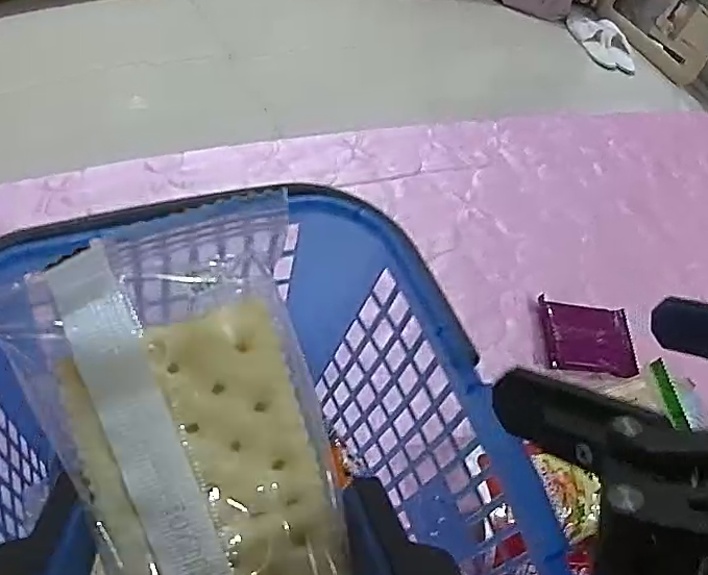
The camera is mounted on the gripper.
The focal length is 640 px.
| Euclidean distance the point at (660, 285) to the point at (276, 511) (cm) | 41 |
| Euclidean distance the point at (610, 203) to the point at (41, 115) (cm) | 91 |
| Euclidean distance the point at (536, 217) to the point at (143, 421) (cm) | 38 |
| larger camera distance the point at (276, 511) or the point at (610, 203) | point at (610, 203) |
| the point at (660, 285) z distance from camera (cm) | 44 |
